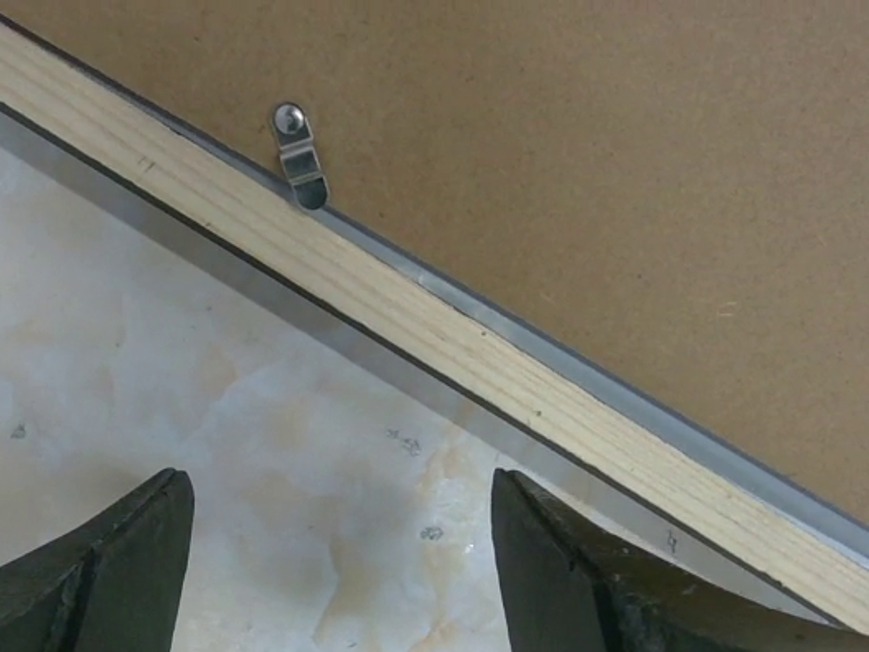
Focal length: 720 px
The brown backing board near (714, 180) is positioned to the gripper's right.
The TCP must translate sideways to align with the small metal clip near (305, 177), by 0.9 cm left.
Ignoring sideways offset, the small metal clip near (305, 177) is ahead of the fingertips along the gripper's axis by 7.3 cm.
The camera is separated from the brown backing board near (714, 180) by 19.0 cm.
